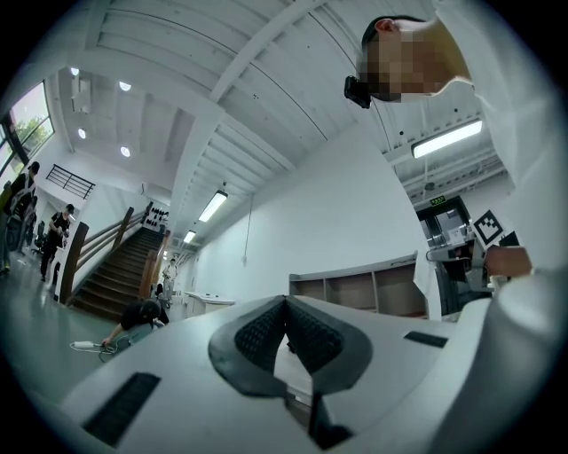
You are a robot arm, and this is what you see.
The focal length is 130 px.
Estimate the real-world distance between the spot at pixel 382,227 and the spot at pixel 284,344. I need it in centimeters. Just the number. 127.6
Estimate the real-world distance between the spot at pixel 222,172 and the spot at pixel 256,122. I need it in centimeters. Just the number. 105.6
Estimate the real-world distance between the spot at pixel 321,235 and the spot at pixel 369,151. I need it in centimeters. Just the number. 92.4
